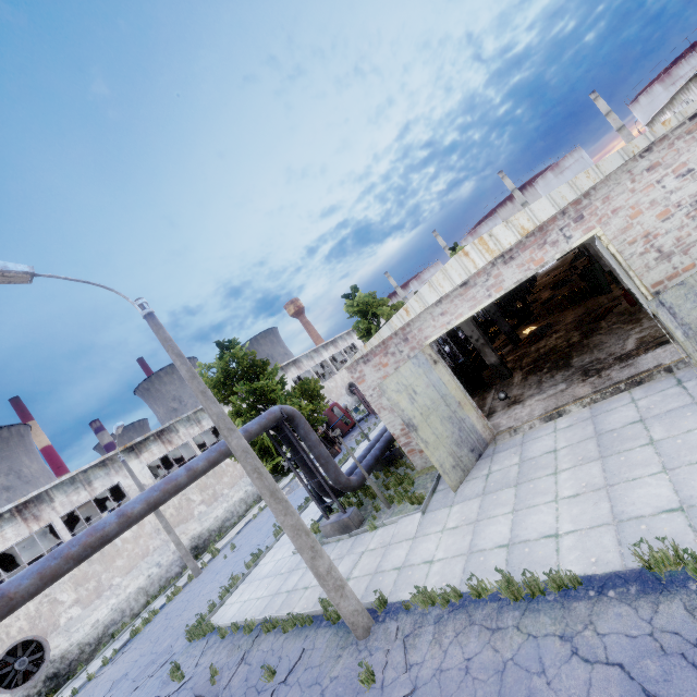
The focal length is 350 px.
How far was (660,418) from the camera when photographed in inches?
300

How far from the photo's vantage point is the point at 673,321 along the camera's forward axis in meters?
7.66

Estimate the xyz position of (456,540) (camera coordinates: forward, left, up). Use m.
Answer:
(8.37, -2.60, -4.62)

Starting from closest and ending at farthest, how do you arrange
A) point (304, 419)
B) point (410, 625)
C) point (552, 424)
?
point (410, 625) < point (552, 424) < point (304, 419)

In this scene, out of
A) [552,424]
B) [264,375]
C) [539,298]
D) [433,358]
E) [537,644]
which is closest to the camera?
[537,644]

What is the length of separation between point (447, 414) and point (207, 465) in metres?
7.48

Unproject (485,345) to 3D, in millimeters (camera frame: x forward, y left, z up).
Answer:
(16484, -6465, 129)

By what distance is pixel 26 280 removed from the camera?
6.73 meters

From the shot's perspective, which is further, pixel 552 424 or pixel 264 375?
pixel 264 375

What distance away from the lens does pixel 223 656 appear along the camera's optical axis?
1062cm

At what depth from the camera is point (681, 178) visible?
7.93 meters

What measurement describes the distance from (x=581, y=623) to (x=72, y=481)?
2886 cm

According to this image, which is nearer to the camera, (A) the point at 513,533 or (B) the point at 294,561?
(A) the point at 513,533

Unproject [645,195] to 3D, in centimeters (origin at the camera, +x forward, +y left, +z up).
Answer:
(830, -707, 364)

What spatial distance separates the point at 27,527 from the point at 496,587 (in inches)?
1063

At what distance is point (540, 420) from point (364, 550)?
269 inches

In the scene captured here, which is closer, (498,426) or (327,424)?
(498,426)

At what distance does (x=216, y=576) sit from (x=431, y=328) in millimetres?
17798

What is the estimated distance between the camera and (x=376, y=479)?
1586cm

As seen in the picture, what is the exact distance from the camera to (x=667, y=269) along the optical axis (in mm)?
8500

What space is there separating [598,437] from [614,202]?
19.0ft

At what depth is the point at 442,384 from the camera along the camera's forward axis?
11.6 metres

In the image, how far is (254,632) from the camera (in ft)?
34.8
